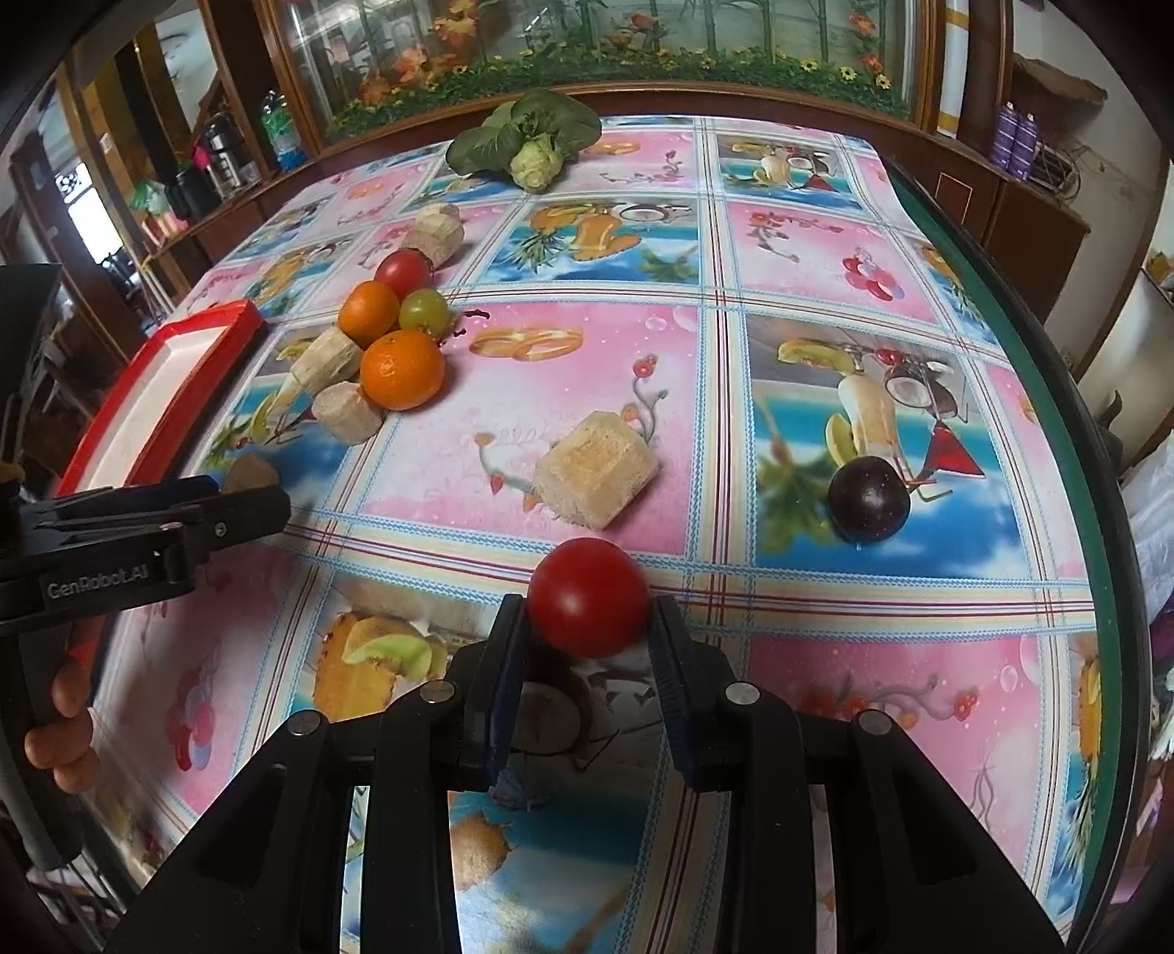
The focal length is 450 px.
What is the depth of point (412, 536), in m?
0.150
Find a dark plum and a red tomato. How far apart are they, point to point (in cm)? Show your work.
Dark plum: at (870, 500), depth: about 11.5 cm
Red tomato: at (588, 595), depth: about 10.3 cm
Gap across the image: about 8.7 cm
Depth gap = 11.5 - 10.3 = 1.2 cm
Total distance = sqrt(gap across the image^2 + depth gap^2) = sqrt(8.7^2 + 1.2^2) = 8.8 cm
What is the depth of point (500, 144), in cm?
28.1
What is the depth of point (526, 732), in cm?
11.2
